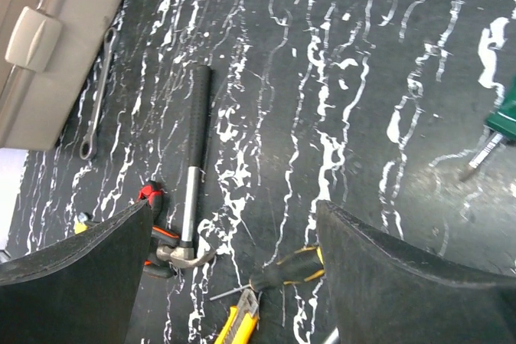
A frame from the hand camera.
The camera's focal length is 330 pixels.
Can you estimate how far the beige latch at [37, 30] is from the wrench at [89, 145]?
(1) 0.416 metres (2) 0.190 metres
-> (2) 0.190 metres
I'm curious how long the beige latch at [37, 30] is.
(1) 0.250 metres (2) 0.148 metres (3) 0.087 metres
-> (3) 0.087 metres
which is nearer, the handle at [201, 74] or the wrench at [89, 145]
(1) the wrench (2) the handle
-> (2) the handle
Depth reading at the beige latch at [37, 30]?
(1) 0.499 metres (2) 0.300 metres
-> (1) 0.499 metres
